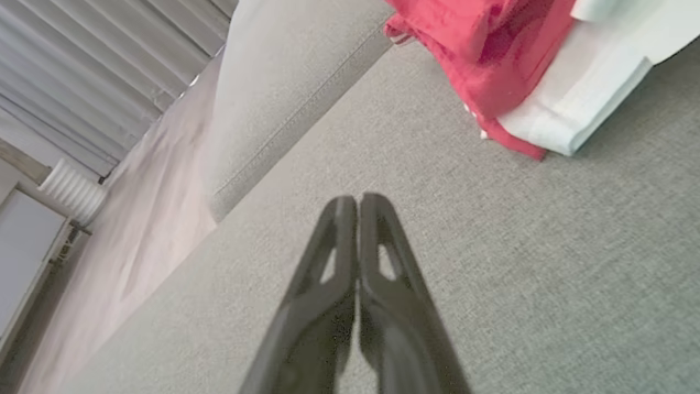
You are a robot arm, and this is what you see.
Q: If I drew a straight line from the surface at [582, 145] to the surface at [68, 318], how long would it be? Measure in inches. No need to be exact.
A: Roughly 100in.
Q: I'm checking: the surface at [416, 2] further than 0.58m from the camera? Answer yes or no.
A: No.
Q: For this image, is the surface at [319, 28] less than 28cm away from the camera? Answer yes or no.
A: No.
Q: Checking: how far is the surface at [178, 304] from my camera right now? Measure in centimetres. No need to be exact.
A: Roughly 41cm.
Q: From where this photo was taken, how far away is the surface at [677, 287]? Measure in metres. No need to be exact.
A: Roughly 0.15m.
